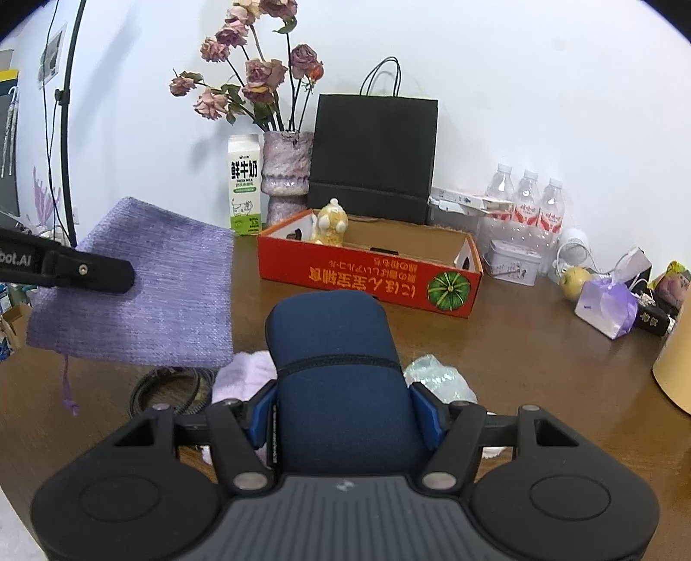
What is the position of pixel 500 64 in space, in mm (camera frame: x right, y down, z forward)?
(341, -546, 487)

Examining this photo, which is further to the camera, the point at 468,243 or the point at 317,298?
the point at 468,243

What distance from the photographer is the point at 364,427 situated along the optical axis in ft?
0.357

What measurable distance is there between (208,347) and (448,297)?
0.324 m

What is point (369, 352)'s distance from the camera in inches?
5.50

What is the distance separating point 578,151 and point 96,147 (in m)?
1.667

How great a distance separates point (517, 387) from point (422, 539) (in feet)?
1.056

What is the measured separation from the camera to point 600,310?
0.423m

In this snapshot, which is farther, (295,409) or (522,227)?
(522,227)

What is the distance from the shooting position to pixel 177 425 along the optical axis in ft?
0.268

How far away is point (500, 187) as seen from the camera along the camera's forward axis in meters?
0.605

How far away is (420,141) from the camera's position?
0.533 m

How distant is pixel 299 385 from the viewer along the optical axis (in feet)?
0.405

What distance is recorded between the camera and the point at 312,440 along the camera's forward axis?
4.21 inches

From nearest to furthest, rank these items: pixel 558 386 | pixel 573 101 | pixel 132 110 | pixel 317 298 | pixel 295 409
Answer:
1. pixel 295 409
2. pixel 317 298
3. pixel 558 386
4. pixel 573 101
5. pixel 132 110

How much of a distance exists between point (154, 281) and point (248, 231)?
56.6 cm

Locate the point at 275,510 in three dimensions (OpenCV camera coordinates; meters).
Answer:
(-0.012, 0.035, 0.047)

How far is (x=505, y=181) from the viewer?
1.940ft

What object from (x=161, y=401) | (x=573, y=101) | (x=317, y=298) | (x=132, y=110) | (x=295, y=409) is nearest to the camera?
(x=295, y=409)

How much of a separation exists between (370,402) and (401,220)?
1.823 ft

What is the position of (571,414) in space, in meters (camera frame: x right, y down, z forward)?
(0.240, 0.109, 0.267)

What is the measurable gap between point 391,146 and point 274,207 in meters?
0.300

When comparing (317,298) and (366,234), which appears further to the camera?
(366,234)
